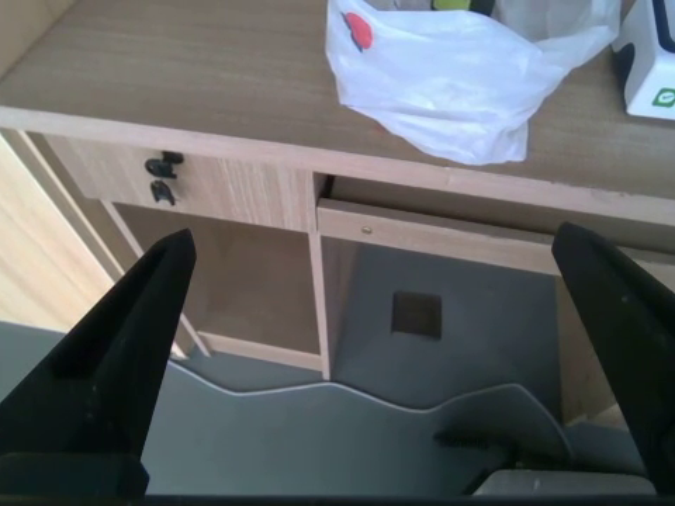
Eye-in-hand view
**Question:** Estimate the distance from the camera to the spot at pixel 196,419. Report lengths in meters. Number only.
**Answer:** 0.969

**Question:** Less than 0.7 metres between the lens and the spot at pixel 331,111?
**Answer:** Yes.

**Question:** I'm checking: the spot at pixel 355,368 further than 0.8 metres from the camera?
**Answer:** Yes.

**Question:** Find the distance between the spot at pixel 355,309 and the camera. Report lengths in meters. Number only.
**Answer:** 1.130

